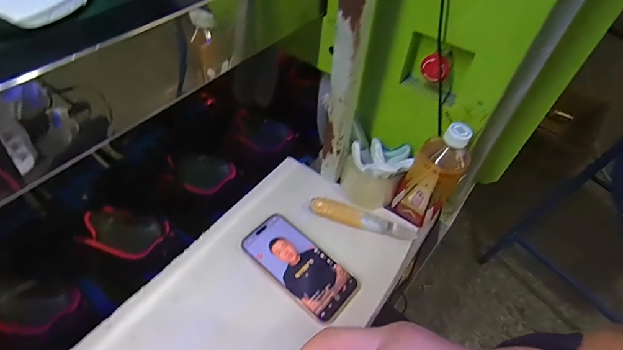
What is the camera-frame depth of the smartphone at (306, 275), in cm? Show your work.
Edges: (257, 227), (344, 307)
Physical span across the view: about 16.5 cm
Span in pixels = sqrt((344 - 257)^2 + (307 - 227)^2) = 118 px
Focal length: about 350 px
Depth = focal length * physical span / span in pixels = 350 * 16.5 / 118 = 48.9 cm
